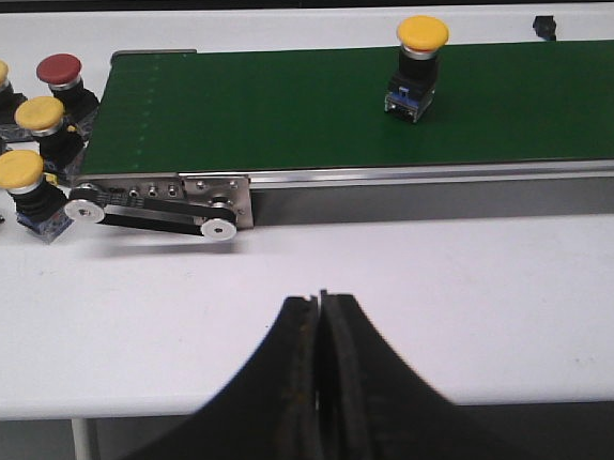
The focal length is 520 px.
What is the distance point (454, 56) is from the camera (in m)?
0.47

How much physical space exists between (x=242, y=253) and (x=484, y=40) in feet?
1.27

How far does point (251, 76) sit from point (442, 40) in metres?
0.17

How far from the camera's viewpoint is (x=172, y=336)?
15.67 inches

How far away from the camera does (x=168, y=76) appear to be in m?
0.47

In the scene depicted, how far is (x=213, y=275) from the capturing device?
0.43 metres

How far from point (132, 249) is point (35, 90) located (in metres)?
0.25

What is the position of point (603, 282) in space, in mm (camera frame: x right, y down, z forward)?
(236, 42, 418)

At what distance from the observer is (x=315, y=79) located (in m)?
0.46

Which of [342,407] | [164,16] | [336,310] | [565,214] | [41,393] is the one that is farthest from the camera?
[164,16]

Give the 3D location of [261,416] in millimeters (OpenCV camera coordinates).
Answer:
(-6, 25, 72)

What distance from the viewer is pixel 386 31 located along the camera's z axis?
613 mm

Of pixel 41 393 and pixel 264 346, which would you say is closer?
pixel 264 346

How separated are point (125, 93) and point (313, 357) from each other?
416mm

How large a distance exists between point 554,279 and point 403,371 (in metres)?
0.38

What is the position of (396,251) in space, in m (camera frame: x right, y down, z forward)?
(0.075, 0.018, 0.439)

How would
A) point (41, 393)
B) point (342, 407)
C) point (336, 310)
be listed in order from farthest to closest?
point (41, 393)
point (336, 310)
point (342, 407)

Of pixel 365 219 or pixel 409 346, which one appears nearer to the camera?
pixel 409 346

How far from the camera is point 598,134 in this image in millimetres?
416

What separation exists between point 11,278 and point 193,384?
0.589ft

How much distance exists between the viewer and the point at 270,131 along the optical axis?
0.42 m

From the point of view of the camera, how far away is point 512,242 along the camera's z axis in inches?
17.39
